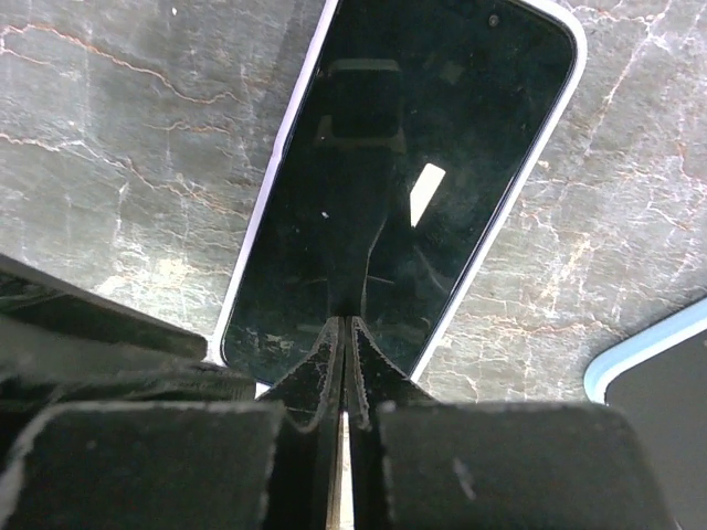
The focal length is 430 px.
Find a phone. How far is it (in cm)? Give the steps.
Position in the image: (428, 104)
Endpoints: (275, 144), (500, 226)
Size in pixels = sqrt((500 - 275)**2 + (226 - 144)**2) = 239 px
Actual size ~ 7.9 cm
Depth = focal length * actual size / size in pixels = 430 * 7.9 / 239 = 14.2 cm
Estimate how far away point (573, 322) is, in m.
0.166
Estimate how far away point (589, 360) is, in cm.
17.2
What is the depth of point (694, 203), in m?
0.150
